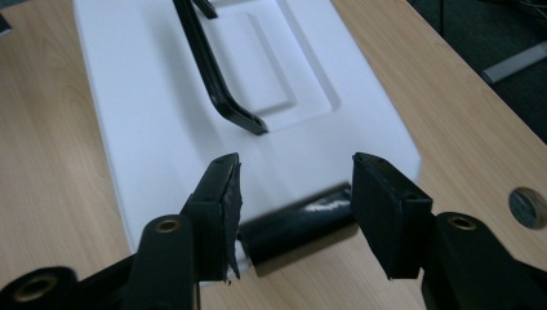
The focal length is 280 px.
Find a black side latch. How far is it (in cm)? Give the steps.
Pixel: (293, 229)
Edges: (291, 204), (307, 243)
Apparent span = √((307 - 291)² + (243 - 204)²) = 42 px
True span ≈ 2.2 cm
Distance from the camera = focal length · true span / apparent span = 280 · 2.2 / 42 = 14.7 cm
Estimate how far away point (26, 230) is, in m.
0.270
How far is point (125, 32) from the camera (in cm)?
18.3
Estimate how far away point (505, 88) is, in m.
1.159
